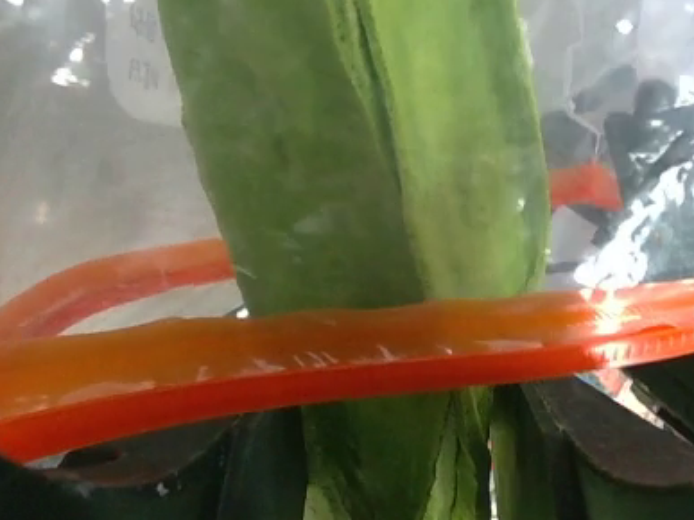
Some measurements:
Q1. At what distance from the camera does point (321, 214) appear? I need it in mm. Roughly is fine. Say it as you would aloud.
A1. one hundred six millimetres

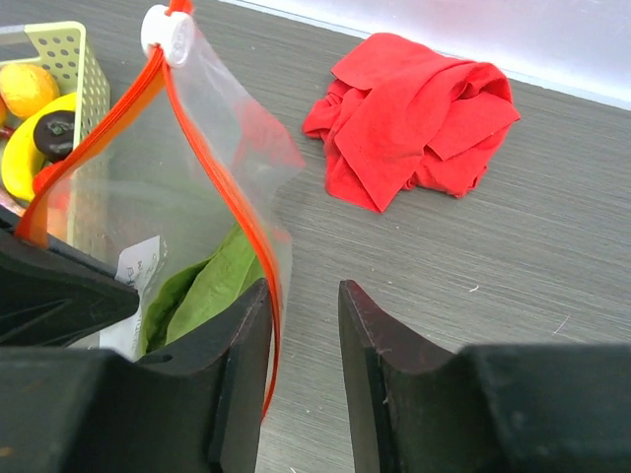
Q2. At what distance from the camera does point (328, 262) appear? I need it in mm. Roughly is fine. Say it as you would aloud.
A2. four hundred nine millimetres

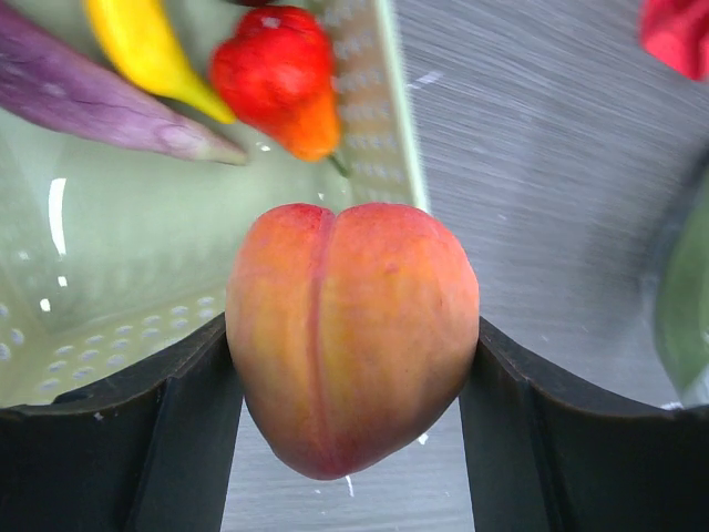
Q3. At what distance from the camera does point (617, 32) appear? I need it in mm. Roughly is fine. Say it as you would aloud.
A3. three hundred seven millimetres

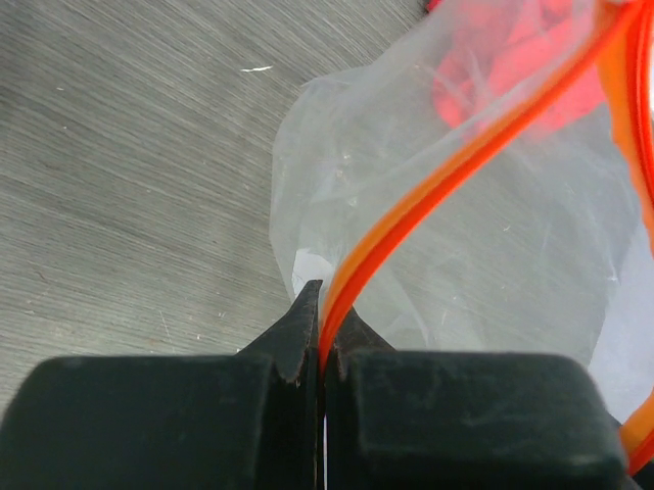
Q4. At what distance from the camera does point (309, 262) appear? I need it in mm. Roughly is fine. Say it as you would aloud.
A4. three hundred thirty-eight millimetres

